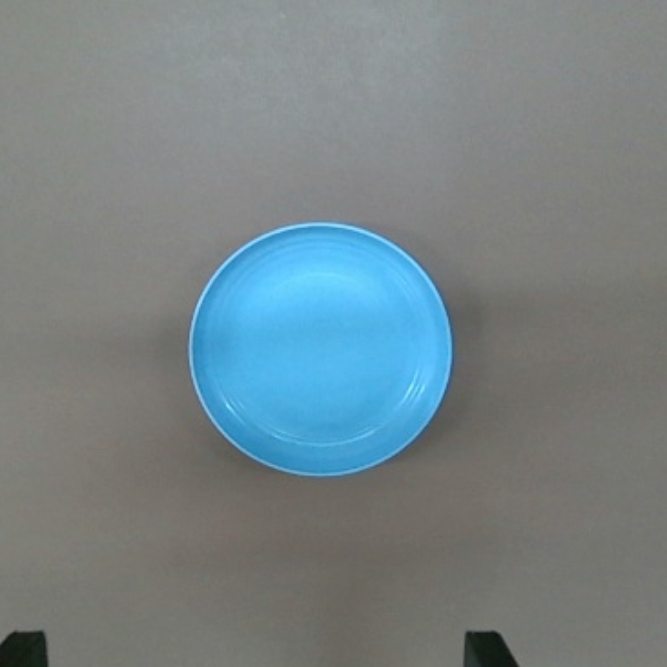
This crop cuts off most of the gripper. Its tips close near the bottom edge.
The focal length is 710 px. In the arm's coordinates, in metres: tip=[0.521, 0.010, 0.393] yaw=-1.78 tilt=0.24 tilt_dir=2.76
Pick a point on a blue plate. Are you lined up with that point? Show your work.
Blue plate: at (319, 345)
Going straight down, the gripper lands at: (310, 295)
Offset right in the image ≈ 0.007 m
Offset up in the image ≈ -0.039 m
Image right, in the arm's axes = (cos(yaw), sin(yaw)) = (cos(-1.78), sin(-1.78)) = (-0.208, -0.978)
Image up, in the arm's axes = (-sin(yaw), cos(yaw)) = (0.978, -0.208)
Move = offset right * image right + offset up * image up = 0.007 * (-0.208, -0.978) + (-0.039) * (0.978, -0.208) = (-0.040, 0.001) m
Goal = tip + move = (0.521, 0.010) + (-0.040, 0.001) = (0.481, 0.011) m
Distance to move = sqrt((-0.040)^2 + 0.001^2) = 0.040 m
Lined up (within 0.02 m)? 0.040 >= 0.02, so no
